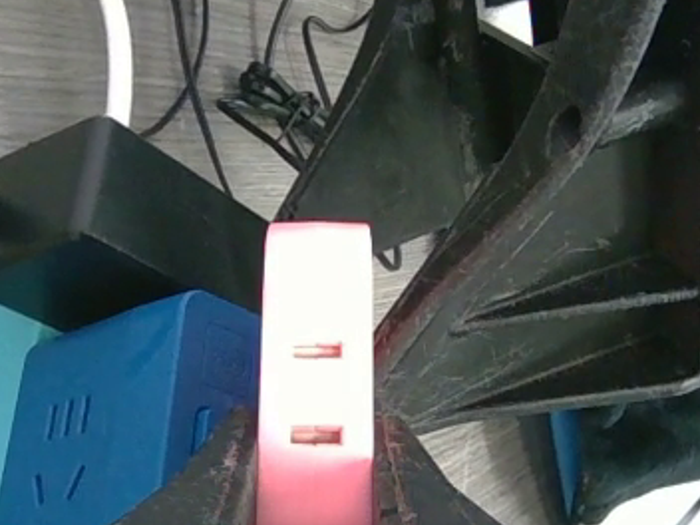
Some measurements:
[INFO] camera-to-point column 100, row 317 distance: 190 mm.
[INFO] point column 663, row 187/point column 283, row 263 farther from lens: Point column 663, row 187.
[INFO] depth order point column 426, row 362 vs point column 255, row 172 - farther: Point column 255, row 172.
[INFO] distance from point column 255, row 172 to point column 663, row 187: 190 mm.
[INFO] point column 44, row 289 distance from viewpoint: 182 mm.
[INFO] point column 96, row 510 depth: 161 mm.
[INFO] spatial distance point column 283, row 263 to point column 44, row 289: 76 mm.
